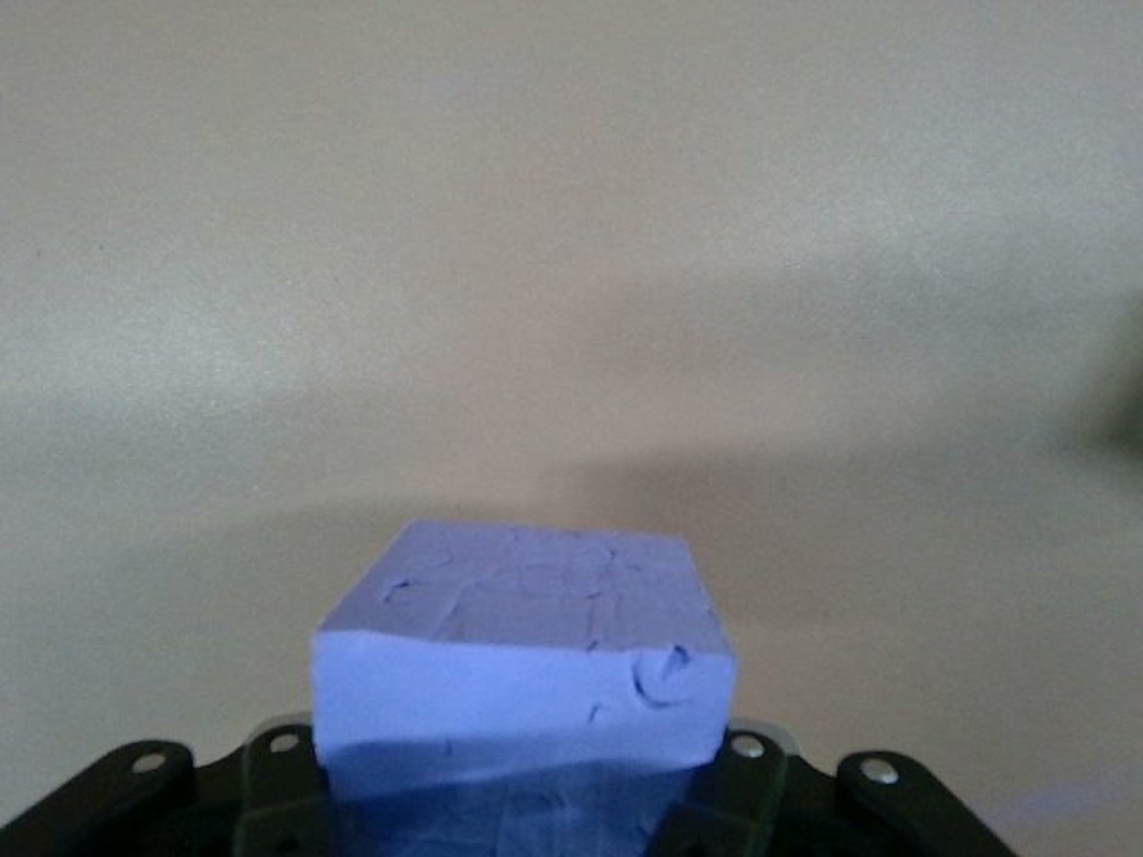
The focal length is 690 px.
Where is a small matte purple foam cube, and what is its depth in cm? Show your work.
Pixel: (497, 650)
Opposite edges: (313, 668), (722, 630)
Apparent size = √((722 − 313)² + (668 − 630)²) = 411 px
True size ≈ 6.3 cm
Depth = focal length × true size / apparent size = 690 × 6.3 / 411 = 10.6 cm
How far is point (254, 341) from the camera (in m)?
0.227
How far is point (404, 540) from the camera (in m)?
0.138
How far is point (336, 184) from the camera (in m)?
0.220
